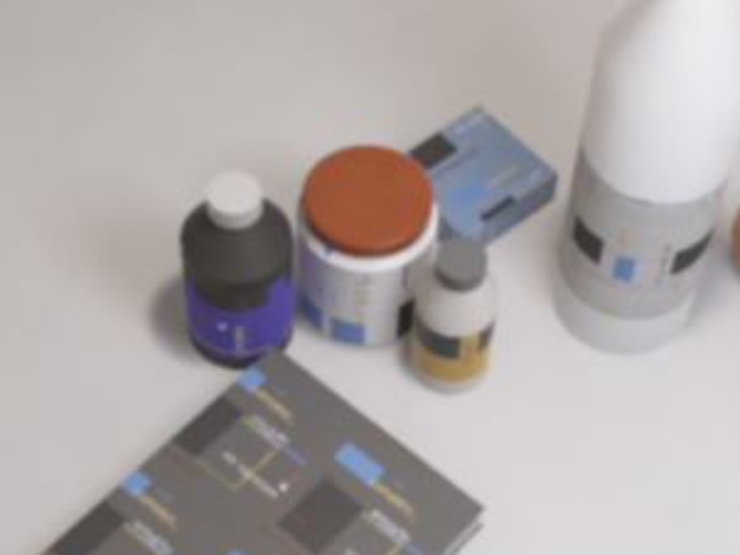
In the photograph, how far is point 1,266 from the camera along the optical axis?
3.772 ft

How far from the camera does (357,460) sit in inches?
41.38

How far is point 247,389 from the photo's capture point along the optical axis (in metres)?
1.077

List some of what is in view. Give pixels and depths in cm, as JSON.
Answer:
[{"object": "box", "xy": [483, 178], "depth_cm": 116.5}, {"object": "bottle", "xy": [453, 320], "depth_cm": 104.0}]

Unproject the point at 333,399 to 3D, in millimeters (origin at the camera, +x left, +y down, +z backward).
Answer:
(21, 71, -1075)

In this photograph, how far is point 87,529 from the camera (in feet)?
3.352

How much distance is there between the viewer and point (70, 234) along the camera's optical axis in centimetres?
116.5

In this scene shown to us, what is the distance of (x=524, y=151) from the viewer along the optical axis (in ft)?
3.869

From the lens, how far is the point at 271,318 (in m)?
1.076

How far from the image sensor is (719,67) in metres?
0.926
